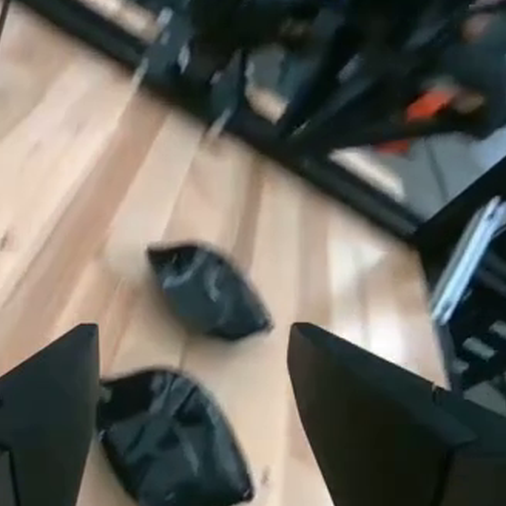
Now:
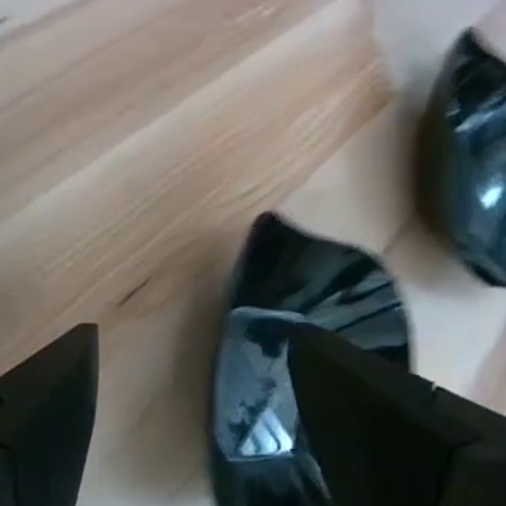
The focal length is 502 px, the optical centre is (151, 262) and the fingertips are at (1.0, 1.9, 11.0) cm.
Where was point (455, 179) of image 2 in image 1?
[192, 305]
